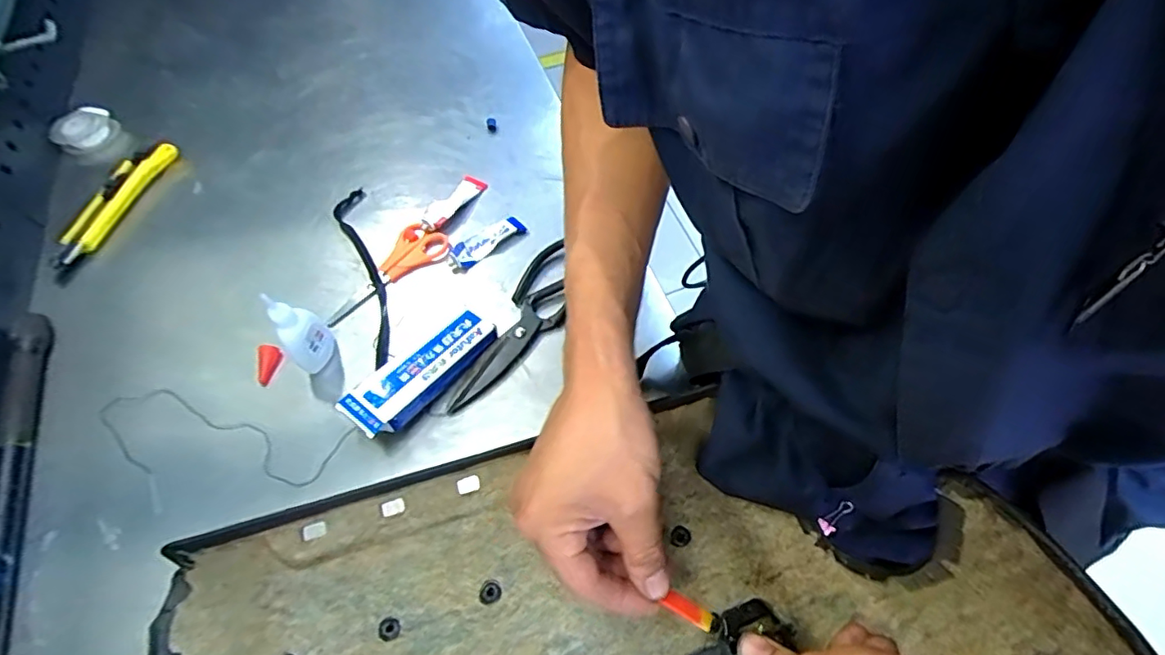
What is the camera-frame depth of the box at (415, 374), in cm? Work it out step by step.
Edges: (357, 426), (493, 324)
Real span parallel to the image plane: about 13.6 cm
Span in the image = sqrt((493 - 357)^2 + (426 - 324)^2) = 170 px
Focal length: about 570 px
Distance = focal length * real span / span in the image = 570 * 13.6 / 170 = 45.6 cm
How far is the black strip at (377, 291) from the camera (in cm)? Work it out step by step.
Edges: (347, 196), (385, 364)
Real span parallel to the image plane: about 15.9 cm
Span in the image = sqrt((385 - 347)^2 + (364 - 196)^2) = 172 px
Distance = focal length * real span / span in the image = 570 * 15.9 / 172 = 52.7 cm
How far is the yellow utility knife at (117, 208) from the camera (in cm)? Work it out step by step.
Edges: (166, 142), (55, 268)
Real span parallel to the image plane: about 17.2 cm
Span in the image = sqrt((166 - 55)^2 + (268 - 142)^2) = 168 px
Distance = focal length * real span / span in the image = 570 * 17.2 / 168 = 58.4 cm
